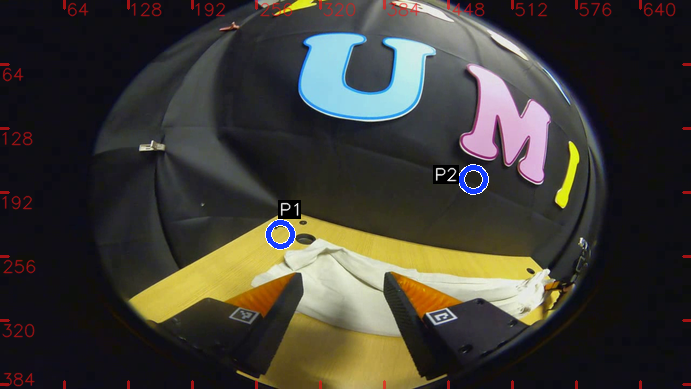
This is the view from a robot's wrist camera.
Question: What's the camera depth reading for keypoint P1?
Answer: I'd estimate 41.3 cm.

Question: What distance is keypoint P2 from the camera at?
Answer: It's 33.3 cm away.

